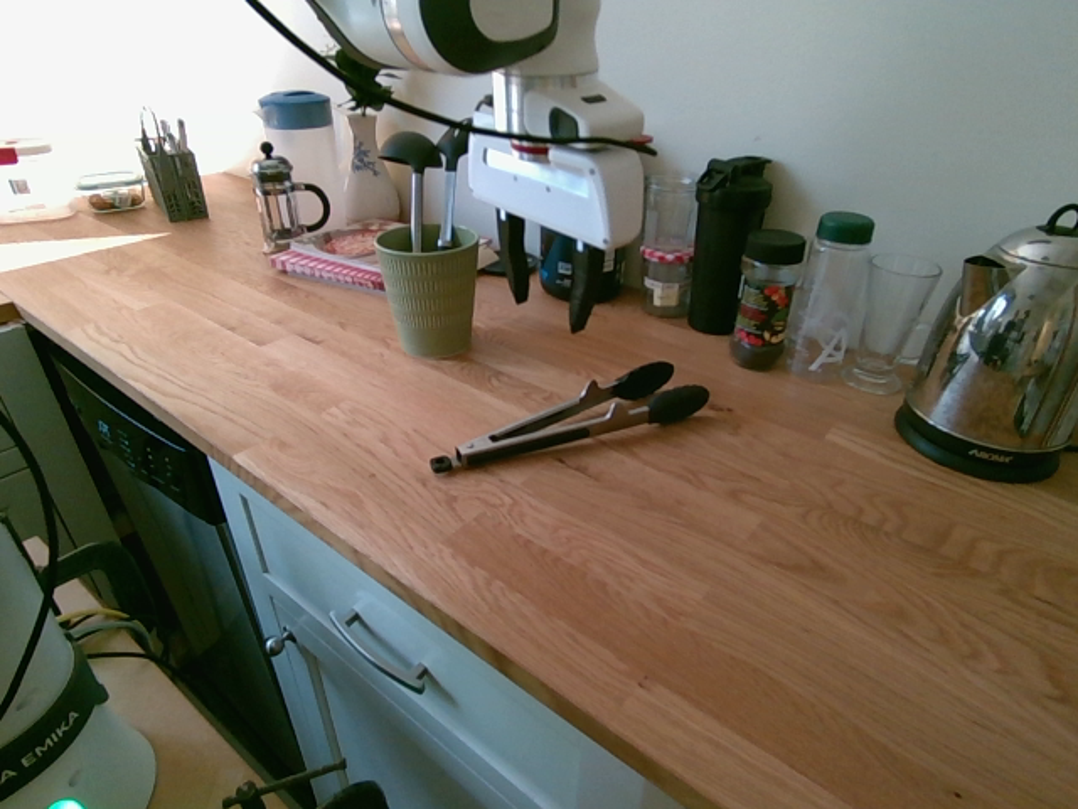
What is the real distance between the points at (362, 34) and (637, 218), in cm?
24.8
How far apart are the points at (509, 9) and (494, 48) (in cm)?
2.5
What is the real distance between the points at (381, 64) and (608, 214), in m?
0.217
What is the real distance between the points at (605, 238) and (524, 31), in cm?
16.1
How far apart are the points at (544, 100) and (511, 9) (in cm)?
7.8
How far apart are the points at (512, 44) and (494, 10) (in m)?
0.024
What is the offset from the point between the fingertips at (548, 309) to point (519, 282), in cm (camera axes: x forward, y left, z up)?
1.4, 2.9, 2.9
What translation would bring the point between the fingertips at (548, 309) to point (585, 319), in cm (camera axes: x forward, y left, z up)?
-3.1, -3.5, -1.4
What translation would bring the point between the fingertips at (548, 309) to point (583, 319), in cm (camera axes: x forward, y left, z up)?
-3.2, -3.3, -1.4
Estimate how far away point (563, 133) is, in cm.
51.1
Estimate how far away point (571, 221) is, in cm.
56.1
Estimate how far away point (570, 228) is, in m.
0.567
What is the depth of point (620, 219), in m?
0.531
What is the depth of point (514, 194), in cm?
60.8
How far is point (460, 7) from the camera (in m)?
0.423
